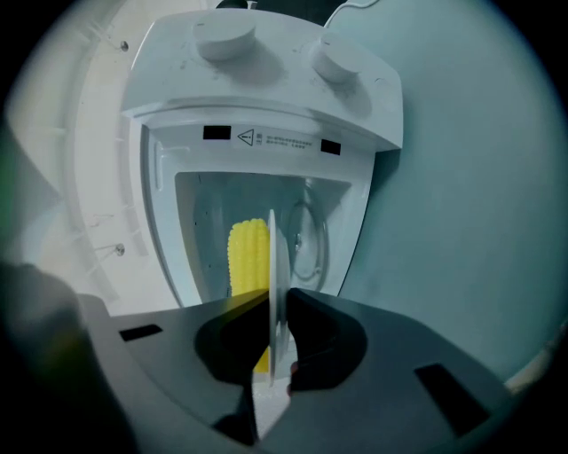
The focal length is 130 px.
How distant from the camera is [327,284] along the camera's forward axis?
0.190 m

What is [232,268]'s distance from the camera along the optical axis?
10.8 cm

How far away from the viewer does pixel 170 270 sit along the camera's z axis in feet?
0.344

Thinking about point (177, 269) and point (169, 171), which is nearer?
point (169, 171)

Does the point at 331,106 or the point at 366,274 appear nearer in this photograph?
the point at 331,106

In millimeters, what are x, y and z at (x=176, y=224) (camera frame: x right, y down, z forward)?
(-96, 0, 100)

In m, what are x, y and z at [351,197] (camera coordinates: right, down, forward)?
(0.075, -0.031, 0.139)

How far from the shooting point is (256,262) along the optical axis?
0.105 m

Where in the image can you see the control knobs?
(338,57)

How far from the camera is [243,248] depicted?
10.9 centimetres

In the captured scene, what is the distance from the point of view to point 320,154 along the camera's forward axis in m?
0.108

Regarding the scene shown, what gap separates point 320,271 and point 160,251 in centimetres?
20.4

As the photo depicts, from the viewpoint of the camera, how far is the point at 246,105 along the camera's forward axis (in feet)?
0.222

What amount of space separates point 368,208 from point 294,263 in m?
0.203

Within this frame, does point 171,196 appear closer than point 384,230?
Yes

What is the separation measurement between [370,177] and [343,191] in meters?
0.035

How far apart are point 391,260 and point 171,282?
24.1 centimetres

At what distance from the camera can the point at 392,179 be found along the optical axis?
0.123 metres

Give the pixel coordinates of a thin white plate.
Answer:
[272,256]

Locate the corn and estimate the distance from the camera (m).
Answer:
(248, 256), 0.107 m
